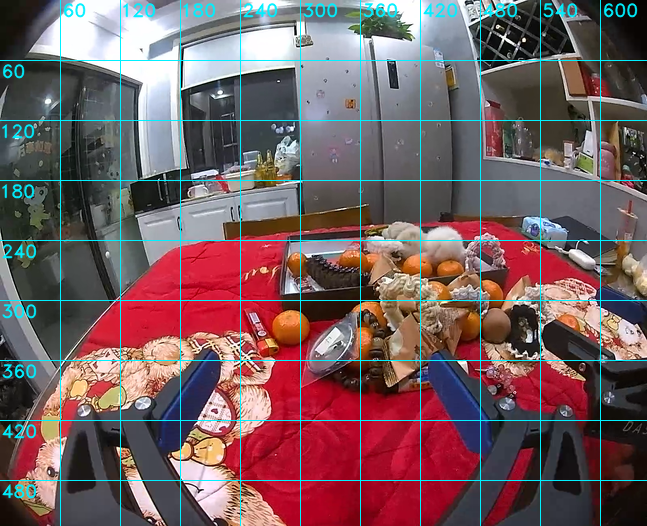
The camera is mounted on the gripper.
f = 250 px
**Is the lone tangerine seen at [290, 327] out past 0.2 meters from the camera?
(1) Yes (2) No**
1

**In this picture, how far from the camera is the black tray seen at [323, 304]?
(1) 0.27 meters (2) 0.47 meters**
1

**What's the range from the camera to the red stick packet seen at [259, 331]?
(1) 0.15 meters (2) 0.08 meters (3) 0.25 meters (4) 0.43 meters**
3

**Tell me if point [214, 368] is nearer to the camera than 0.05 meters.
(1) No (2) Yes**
1

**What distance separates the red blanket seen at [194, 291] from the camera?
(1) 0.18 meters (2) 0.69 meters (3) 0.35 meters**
3

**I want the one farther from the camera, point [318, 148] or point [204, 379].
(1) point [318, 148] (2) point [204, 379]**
1

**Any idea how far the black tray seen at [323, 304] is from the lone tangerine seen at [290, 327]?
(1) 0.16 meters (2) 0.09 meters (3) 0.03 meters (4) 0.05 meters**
4

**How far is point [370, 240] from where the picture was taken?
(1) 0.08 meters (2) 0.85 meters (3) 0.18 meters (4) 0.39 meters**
4

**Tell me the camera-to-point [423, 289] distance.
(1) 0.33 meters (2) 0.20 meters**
2

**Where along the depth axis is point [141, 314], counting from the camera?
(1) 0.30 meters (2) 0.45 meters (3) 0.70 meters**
1

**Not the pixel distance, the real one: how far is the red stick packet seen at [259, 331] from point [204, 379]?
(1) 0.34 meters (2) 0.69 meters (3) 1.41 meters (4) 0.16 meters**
4

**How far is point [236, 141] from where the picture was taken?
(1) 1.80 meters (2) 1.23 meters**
1

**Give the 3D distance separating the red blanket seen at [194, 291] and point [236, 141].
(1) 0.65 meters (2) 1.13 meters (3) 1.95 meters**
3

